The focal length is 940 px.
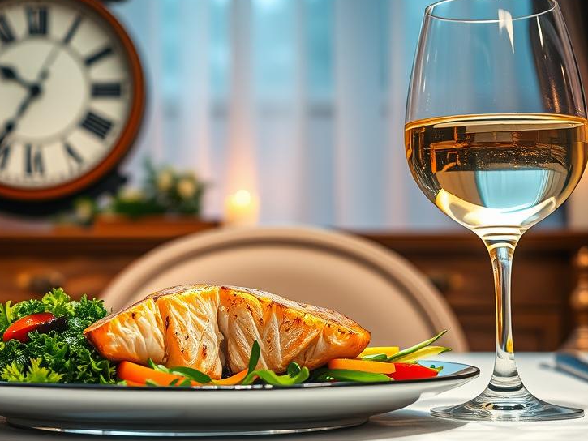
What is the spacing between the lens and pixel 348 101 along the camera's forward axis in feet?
8.77

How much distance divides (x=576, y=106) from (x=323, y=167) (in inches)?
86.4

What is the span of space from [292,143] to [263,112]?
0.41 ft

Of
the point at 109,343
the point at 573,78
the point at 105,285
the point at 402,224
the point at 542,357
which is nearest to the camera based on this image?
the point at 109,343

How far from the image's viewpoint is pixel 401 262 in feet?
3.83

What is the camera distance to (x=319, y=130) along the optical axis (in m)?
2.73

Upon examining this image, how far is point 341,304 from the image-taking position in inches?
46.3

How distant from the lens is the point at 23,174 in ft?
7.85

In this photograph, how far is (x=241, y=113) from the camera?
2.65 m

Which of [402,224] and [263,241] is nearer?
[263,241]

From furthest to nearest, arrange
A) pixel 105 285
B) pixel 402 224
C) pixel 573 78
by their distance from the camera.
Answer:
pixel 402 224 → pixel 105 285 → pixel 573 78

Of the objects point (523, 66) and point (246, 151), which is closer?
point (523, 66)

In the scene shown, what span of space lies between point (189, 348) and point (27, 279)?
170 cm

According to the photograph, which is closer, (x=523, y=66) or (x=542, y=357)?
(x=523, y=66)

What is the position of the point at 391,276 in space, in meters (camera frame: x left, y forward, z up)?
(-0.12, 1.16, -0.07)

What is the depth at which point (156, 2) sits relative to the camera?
104 inches

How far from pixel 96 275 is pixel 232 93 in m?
0.80

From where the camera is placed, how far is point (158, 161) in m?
2.66

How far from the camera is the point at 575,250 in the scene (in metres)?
2.13

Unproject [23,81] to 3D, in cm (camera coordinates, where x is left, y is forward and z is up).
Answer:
(70, 241, 36)

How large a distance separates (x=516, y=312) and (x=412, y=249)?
28 centimetres

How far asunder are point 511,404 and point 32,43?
2.14 meters

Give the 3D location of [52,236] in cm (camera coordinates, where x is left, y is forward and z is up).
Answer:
(53, 203, -3)
